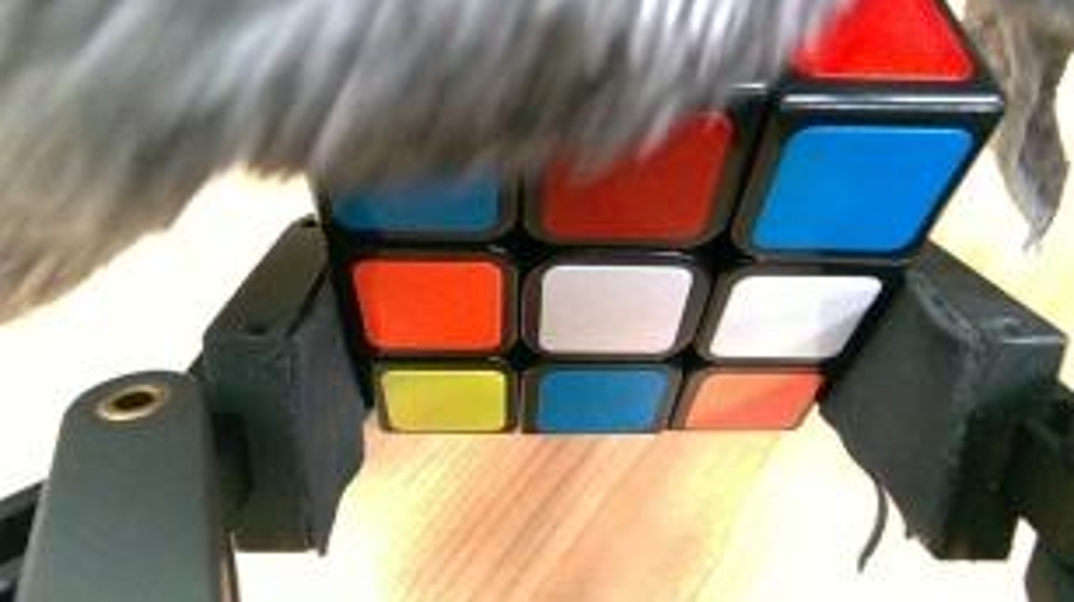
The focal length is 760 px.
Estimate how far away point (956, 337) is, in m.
0.075
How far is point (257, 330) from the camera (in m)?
0.075
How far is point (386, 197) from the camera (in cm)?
7.3
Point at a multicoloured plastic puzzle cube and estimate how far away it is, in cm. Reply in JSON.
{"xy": [645, 295], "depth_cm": 8.3}
